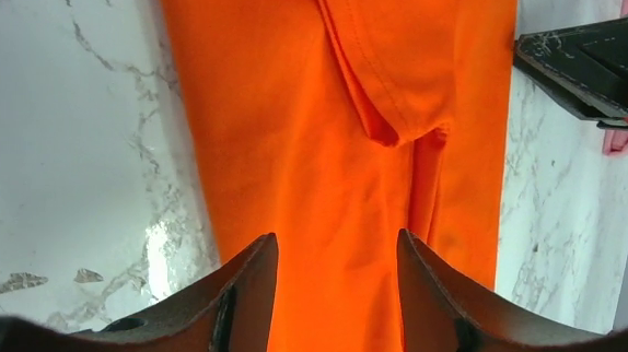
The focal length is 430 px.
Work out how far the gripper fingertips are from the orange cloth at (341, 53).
9.2 cm
